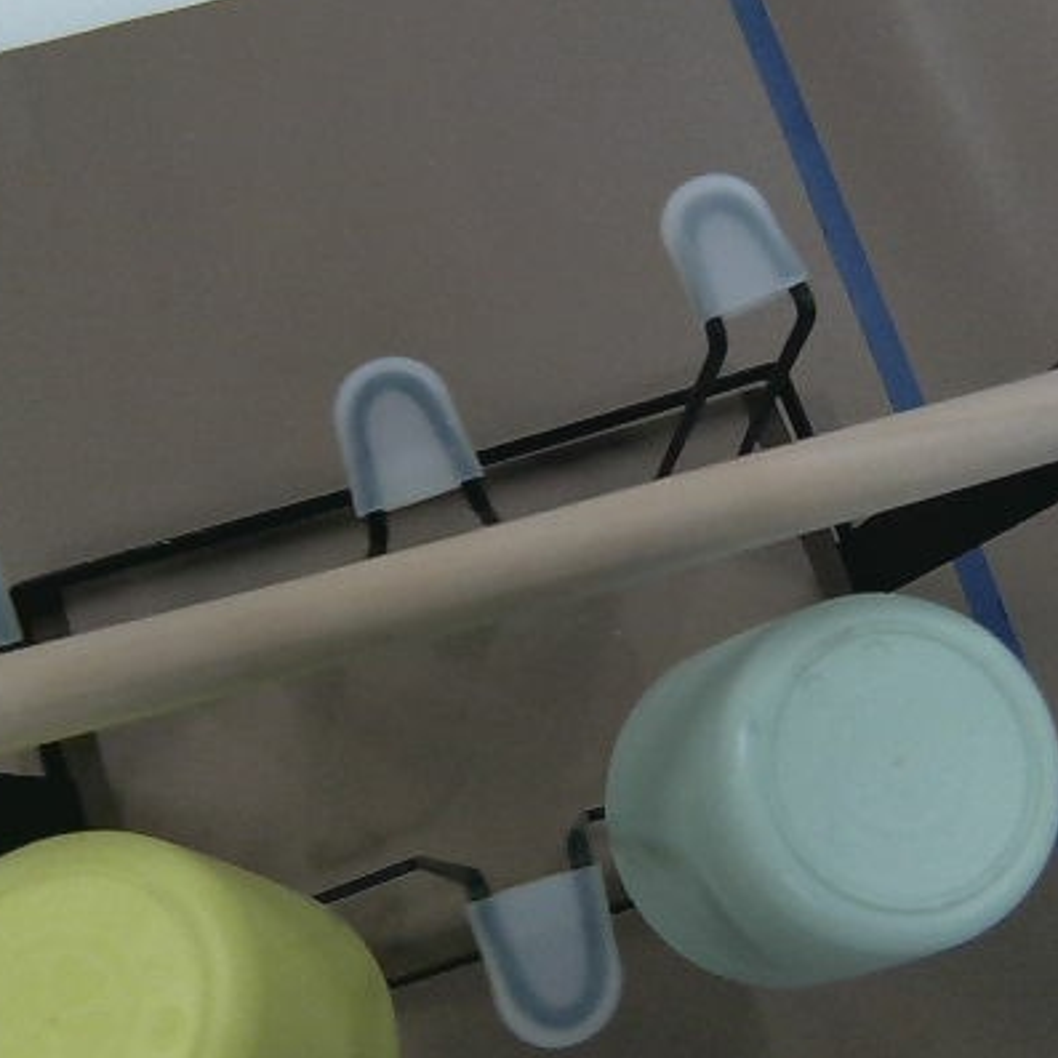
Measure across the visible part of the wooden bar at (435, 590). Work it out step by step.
Real span: about 1.3 cm
Edges: (423, 546), (446, 631)
Apparent span = sqrt((446 - 423)^2 + (631 - 546)^2) = 88 px
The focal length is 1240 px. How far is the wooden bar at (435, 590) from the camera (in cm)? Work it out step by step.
Distance from the camera = focal length * real span / apparent span = 1240 * 1.3 / 88 = 18.3 cm
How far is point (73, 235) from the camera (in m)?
0.376
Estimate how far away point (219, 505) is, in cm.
36.0
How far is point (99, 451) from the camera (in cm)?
36.2
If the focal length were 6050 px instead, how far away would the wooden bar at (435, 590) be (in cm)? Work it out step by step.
Distance from the camera = focal length * real span / apparent span = 6050 * 1.3 / 88 = 89.4 cm
